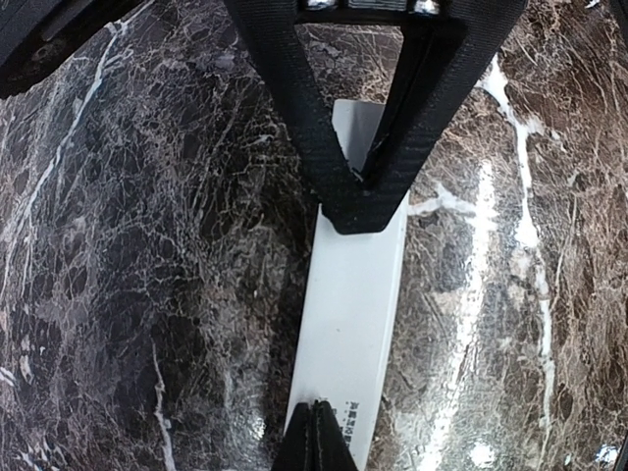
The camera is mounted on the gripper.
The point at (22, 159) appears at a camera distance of 15.8 centimetres.
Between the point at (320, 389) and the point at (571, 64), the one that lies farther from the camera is the point at (571, 64).
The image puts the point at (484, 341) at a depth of 11.6 centimetres.
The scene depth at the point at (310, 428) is 7.5 centimetres.
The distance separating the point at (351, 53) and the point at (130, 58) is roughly 12.5 centimetres.
